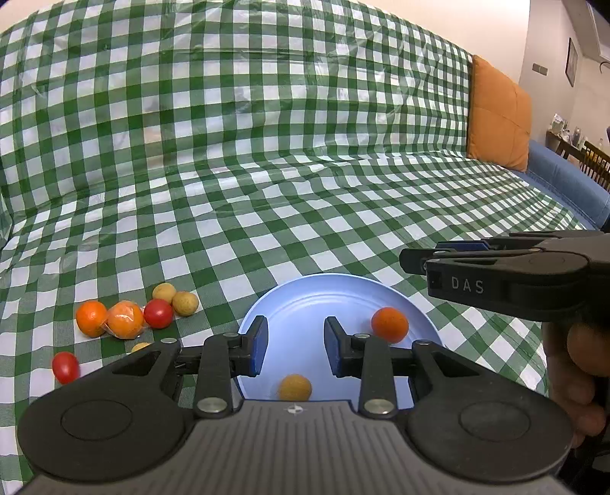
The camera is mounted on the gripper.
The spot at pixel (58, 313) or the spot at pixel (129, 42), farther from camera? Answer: the spot at pixel (129, 42)
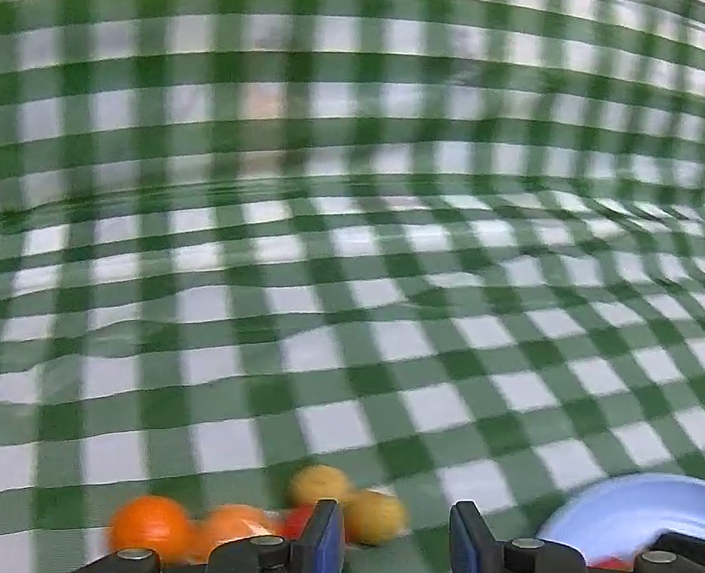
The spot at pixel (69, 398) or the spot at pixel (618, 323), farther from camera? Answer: the spot at pixel (618, 323)
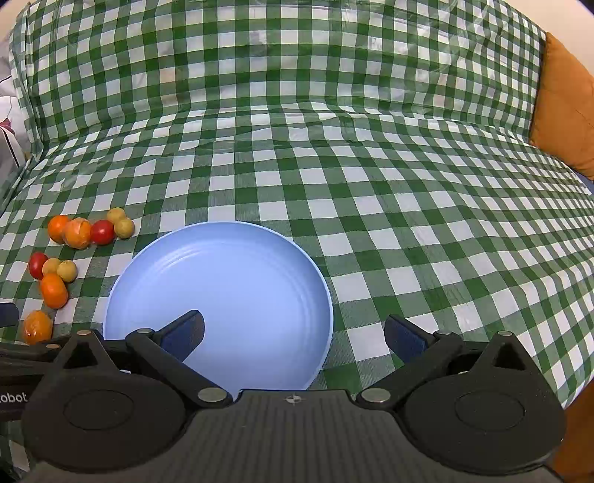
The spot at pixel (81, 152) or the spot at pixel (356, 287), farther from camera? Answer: the spot at pixel (81, 152)
